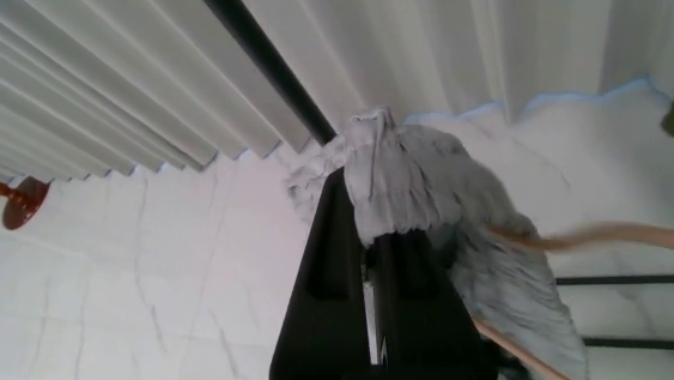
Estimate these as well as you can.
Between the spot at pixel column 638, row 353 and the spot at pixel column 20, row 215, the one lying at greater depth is the spot at pixel column 20, row 215.
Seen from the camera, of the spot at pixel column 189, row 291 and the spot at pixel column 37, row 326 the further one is the spot at pixel column 37, row 326.
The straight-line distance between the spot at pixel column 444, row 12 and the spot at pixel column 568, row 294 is 78.6cm.
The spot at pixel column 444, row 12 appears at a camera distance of 100.9cm.
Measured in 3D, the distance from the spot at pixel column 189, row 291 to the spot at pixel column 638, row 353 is 140.6cm.
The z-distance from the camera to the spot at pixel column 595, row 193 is 107.1cm.
